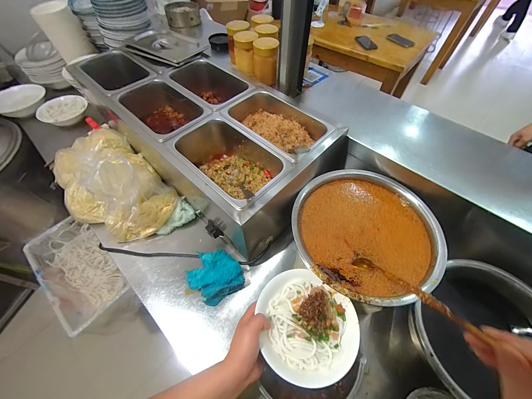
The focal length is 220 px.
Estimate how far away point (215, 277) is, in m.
0.53
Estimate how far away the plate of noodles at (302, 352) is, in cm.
38.7
